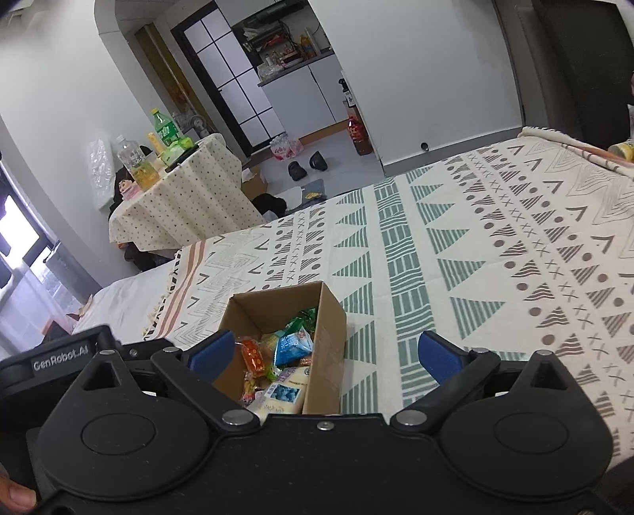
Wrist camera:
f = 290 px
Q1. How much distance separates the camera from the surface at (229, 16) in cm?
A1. 193 cm

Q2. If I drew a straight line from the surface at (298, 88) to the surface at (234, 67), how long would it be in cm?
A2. 95 cm

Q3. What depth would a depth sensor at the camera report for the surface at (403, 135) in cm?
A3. 152 cm

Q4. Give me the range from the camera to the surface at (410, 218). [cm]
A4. 55 cm

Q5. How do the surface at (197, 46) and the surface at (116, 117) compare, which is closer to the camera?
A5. the surface at (116, 117)

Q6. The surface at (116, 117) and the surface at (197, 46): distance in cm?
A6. 179 cm

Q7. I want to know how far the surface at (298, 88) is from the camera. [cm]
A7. 235 cm

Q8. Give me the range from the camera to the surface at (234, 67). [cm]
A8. 259 cm

